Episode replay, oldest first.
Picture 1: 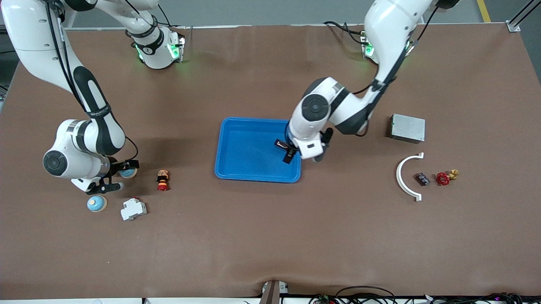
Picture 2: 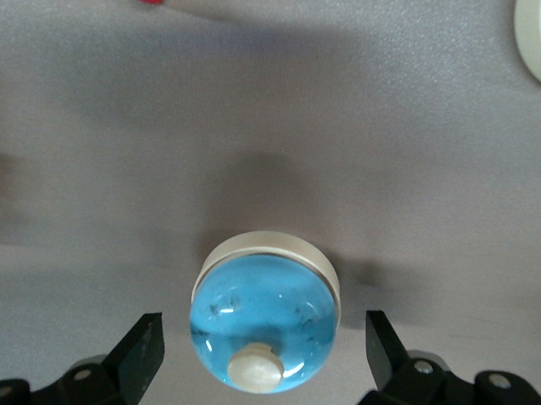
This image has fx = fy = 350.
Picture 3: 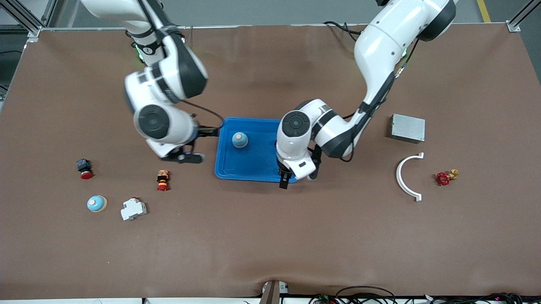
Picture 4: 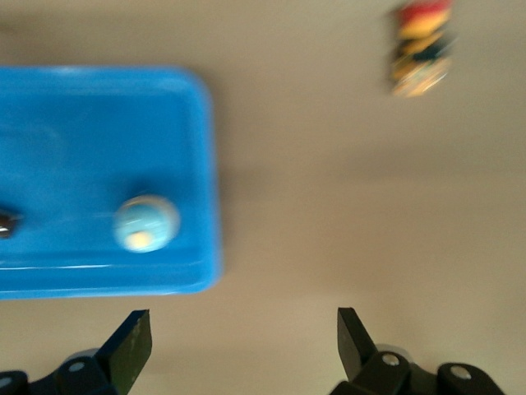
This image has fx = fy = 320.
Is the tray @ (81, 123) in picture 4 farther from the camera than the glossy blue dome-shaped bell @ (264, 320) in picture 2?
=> yes
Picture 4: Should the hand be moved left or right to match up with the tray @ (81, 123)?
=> left
